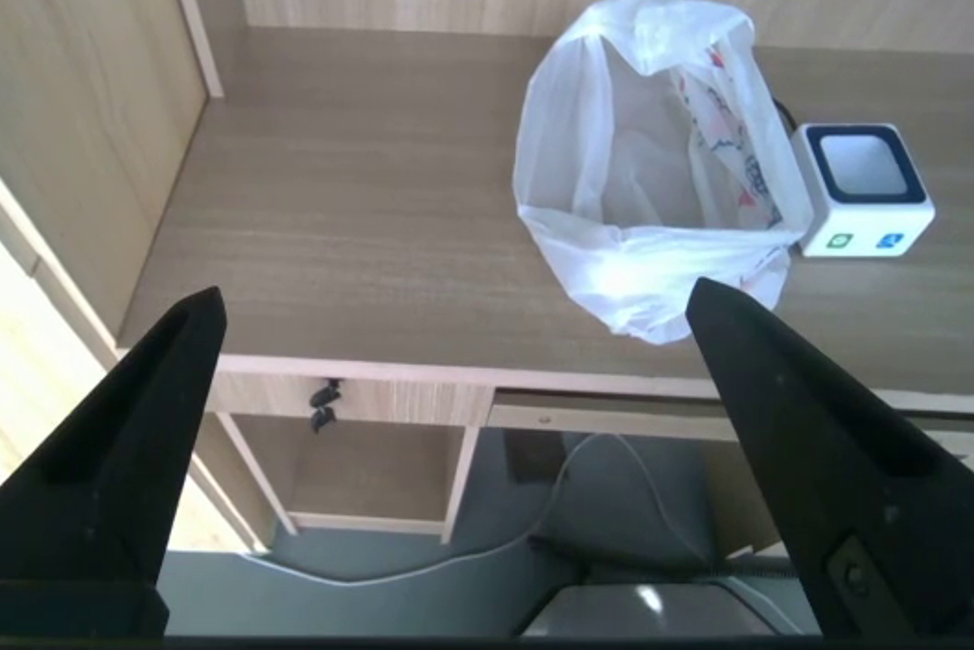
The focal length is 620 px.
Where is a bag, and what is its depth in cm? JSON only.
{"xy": [656, 174], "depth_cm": 58.9}
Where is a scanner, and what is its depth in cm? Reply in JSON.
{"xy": [862, 190], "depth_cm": 52.0}
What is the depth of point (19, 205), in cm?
36.2
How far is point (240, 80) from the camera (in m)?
0.683
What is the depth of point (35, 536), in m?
0.075
